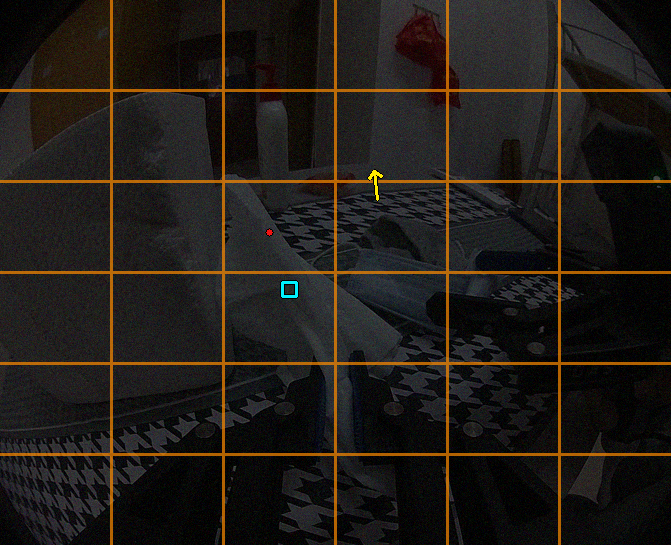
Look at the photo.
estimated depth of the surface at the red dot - 10.2 cm
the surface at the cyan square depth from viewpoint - 10.9 cm
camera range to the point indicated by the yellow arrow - 47.3 cm
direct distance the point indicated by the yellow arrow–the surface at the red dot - 44.1 cm
